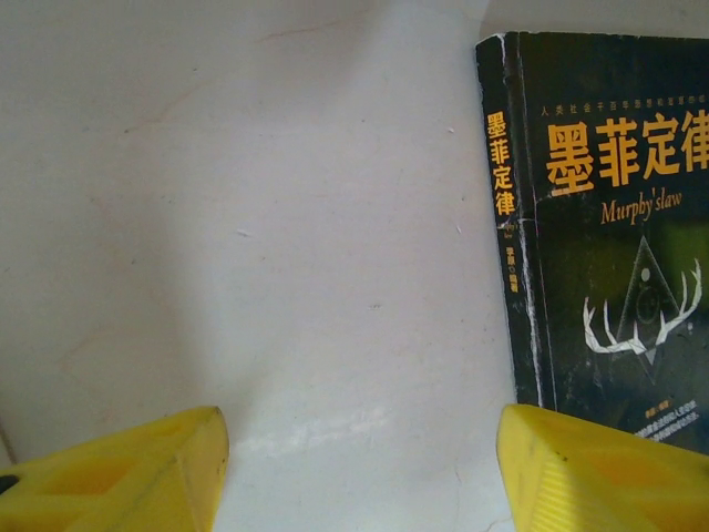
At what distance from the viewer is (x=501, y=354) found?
0.17 meters

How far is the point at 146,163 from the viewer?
11.1 centimetres

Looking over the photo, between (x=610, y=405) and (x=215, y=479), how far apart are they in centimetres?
17.2

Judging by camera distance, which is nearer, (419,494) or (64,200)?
(64,200)

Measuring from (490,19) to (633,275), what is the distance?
12.3 cm

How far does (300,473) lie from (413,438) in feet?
0.14

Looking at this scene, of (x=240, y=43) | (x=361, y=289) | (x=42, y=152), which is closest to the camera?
(x=42, y=152)

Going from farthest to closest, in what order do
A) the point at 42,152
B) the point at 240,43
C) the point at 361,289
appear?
the point at 361,289, the point at 240,43, the point at 42,152

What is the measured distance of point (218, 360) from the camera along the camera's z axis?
0.400 ft

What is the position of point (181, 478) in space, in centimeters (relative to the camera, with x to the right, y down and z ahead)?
(-2.9, 3.6, 7.3)

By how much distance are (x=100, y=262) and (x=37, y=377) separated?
3.0 centimetres

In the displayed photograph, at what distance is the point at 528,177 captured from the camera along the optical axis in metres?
0.16

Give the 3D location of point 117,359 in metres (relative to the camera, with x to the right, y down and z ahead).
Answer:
(-0.060, 0.024, 0.110)

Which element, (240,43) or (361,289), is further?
(361,289)

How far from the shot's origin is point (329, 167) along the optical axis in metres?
0.14

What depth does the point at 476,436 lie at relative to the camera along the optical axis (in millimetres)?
170

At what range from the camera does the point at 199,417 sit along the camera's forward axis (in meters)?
0.08

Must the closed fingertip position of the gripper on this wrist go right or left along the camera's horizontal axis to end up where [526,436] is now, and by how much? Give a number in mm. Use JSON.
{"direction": "right", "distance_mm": 30}

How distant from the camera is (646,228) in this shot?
19.2 cm

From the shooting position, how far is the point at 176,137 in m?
0.11

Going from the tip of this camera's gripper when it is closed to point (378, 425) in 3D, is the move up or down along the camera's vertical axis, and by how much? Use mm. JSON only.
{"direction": "down", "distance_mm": 20}

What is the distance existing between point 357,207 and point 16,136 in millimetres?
90

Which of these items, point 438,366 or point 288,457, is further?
point 438,366

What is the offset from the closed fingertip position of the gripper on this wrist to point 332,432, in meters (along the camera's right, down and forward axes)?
(-0.009, 0.019, 0.047)

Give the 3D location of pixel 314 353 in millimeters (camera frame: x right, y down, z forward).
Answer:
(-13, 27, 136)

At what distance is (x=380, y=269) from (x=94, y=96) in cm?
9.3

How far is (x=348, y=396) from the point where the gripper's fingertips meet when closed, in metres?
0.05
